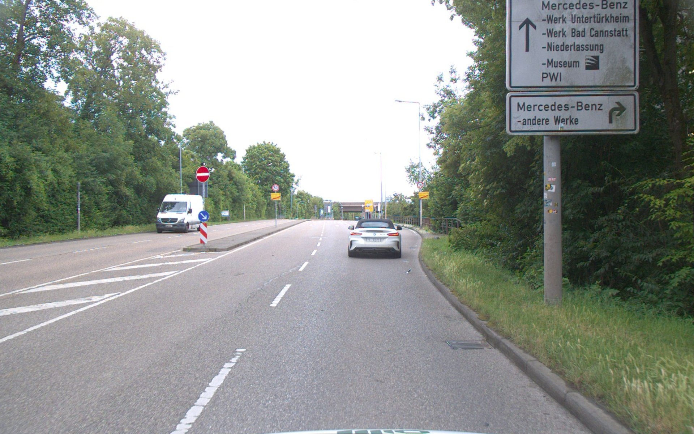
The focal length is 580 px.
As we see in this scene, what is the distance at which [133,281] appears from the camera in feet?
38.9

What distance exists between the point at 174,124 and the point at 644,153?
38530 mm

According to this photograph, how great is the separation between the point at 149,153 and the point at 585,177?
35.7 m

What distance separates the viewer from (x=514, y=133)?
35.2ft

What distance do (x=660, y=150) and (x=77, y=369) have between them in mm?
11132

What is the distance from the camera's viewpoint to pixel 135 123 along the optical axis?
41.6 m

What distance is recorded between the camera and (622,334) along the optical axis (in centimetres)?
649

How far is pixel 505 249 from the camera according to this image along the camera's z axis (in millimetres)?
15681

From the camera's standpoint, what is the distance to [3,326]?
24.3 feet

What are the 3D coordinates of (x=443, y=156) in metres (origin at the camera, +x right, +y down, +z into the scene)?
(3.06, -1.82, 19.72)

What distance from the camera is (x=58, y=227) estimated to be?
97.3ft

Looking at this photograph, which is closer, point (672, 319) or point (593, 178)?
point (672, 319)

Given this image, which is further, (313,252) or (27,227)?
(27,227)

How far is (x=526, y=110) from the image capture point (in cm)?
863

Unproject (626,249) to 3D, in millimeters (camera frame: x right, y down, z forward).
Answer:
(4873, 617, 10400)

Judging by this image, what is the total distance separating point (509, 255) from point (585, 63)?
8.03 m

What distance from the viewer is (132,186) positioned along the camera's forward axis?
40300 millimetres

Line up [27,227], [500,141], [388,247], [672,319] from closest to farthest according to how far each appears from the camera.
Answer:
[672,319]
[500,141]
[388,247]
[27,227]

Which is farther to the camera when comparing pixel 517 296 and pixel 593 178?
pixel 593 178

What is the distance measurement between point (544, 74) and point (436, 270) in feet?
19.4

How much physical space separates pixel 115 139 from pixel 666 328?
33.5 metres

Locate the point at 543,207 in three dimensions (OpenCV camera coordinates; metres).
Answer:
(4.19, -0.12, 12.81)

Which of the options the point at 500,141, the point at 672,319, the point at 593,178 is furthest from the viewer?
the point at 500,141
